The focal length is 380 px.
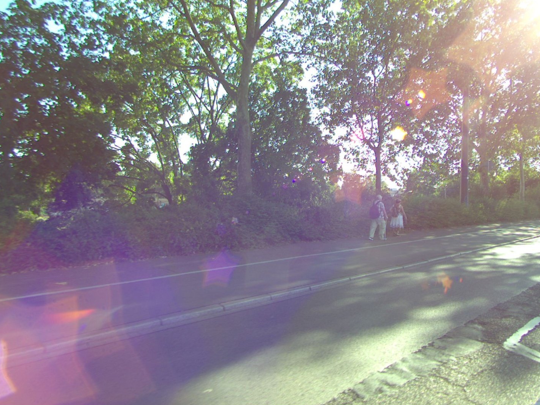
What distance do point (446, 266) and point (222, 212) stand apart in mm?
5935

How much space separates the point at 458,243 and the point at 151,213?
1001cm

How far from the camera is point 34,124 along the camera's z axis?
9.46 metres

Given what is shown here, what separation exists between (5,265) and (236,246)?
5.41m

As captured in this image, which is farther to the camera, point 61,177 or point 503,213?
point 503,213

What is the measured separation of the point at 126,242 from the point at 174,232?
122 centimetres

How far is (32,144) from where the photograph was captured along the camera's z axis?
29.1 feet

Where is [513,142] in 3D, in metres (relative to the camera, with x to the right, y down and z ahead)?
(20.22, -4.82, 31.97)

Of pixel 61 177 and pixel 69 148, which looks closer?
pixel 69 148

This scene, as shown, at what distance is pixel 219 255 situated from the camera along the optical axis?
9.42 meters

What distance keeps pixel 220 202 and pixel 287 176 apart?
11.0 feet

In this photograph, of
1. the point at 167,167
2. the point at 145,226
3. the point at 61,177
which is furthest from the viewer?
the point at 167,167

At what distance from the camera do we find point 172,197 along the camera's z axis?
2023cm

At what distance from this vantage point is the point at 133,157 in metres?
22.3

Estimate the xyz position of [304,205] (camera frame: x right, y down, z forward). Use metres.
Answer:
(1.28, 0.10, 14.10)

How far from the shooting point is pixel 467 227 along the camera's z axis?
765 inches

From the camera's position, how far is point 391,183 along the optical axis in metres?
18.6

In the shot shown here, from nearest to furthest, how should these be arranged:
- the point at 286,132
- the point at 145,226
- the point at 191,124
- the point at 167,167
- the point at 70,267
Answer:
the point at 70,267
the point at 145,226
the point at 286,132
the point at 167,167
the point at 191,124

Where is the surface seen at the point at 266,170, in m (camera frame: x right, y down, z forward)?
(-0.13, -1.08, 13.53)

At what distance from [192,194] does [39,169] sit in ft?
15.0

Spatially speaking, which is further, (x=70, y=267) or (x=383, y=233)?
(x=383, y=233)

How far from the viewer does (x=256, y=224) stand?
11.4 meters

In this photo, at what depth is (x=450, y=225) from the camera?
66.9 feet
